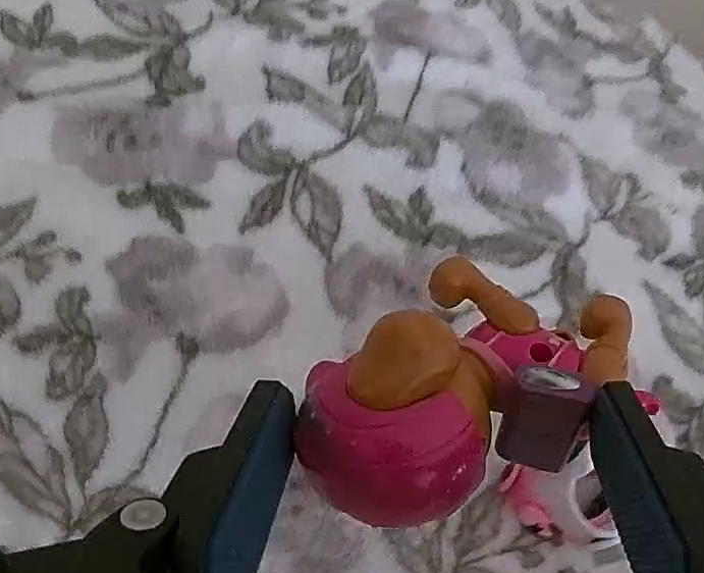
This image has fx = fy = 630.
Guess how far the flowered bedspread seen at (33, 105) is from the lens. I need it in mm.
I'd estimate 232 millimeters.
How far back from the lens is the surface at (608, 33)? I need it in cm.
Estimated at 35.3 centimeters.
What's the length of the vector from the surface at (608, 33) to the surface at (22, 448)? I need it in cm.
The distance is about 38.9 centimeters.
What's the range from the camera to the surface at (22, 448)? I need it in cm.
It's 19.2 centimeters away.
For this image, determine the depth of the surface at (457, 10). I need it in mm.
I'd estimate 325 millimeters.
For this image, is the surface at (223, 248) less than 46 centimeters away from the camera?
yes
